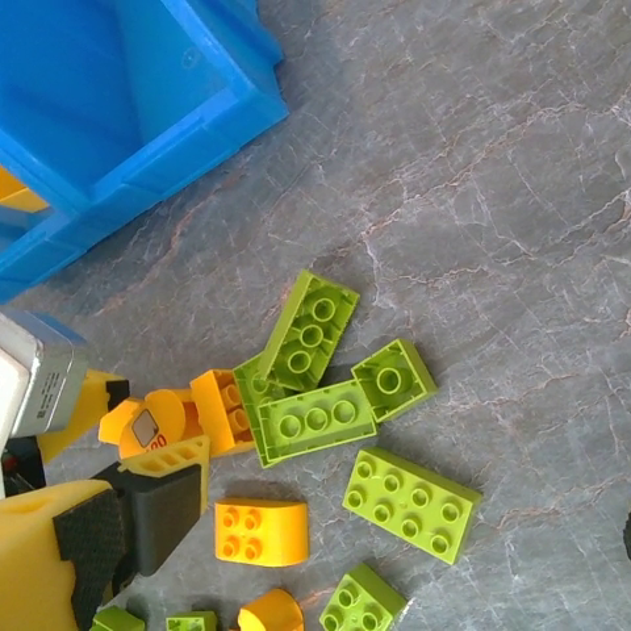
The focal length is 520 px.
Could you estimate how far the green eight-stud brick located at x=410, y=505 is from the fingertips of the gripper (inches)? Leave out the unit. 6.7
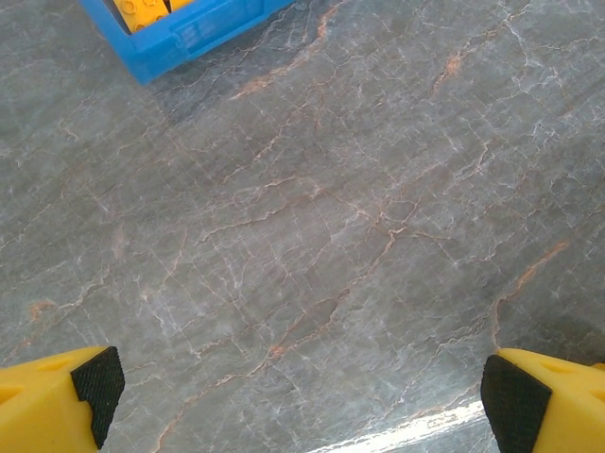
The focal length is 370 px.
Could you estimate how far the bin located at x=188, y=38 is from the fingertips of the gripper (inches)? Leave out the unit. 9.9
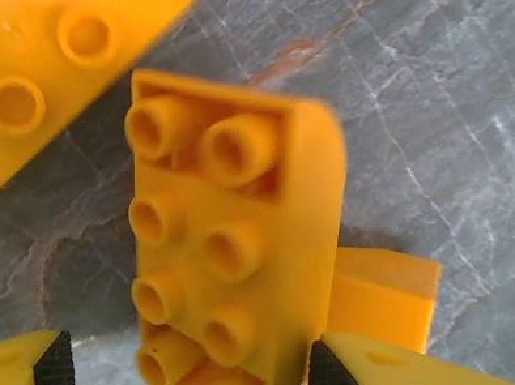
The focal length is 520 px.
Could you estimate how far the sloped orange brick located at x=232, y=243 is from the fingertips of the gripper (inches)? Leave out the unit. 1.1
